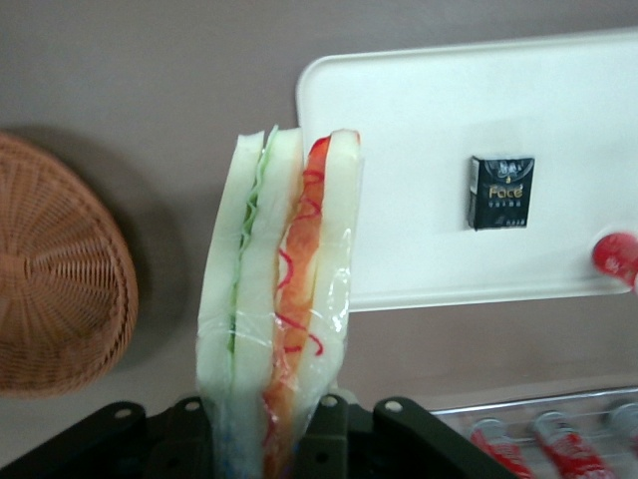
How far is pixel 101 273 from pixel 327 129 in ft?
0.944

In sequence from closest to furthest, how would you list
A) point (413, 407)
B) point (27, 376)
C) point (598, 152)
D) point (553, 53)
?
point (413, 407), point (553, 53), point (598, 152), point (27, 376)

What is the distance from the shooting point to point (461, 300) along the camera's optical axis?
1.458 feet

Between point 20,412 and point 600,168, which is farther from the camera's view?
point 20,412

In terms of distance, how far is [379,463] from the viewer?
0.104 metres

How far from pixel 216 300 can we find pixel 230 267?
0.012 meters

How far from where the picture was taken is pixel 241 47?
0.357 metres

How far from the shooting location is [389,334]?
462mm

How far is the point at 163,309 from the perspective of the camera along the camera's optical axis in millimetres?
448

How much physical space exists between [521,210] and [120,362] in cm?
48.9

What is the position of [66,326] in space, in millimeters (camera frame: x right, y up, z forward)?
(-291, -94, 438)

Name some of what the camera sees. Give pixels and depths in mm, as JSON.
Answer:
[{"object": "basket", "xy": [59, 280], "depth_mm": 421}, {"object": "tray", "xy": [419, 170], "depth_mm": 394}]

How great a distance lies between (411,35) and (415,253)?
216 mm

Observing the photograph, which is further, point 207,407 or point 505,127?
point 505,127

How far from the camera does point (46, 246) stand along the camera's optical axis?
0.408 meters

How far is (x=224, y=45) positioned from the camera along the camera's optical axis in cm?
35.6

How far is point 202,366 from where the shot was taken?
0.118 meters

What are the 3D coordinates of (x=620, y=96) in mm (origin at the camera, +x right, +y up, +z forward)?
(287, 142, 370)
